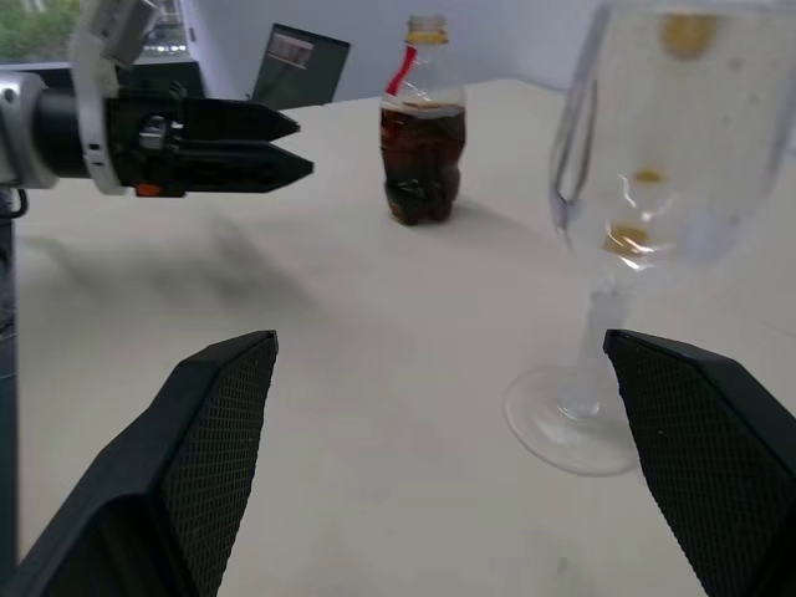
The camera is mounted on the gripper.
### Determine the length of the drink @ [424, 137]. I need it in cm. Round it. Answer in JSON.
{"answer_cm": 9}

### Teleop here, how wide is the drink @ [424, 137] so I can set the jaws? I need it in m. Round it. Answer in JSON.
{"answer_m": 0.06}

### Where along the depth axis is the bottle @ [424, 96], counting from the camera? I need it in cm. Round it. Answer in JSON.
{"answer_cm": 36}

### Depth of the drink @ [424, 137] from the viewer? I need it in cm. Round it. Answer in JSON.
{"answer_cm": 37}

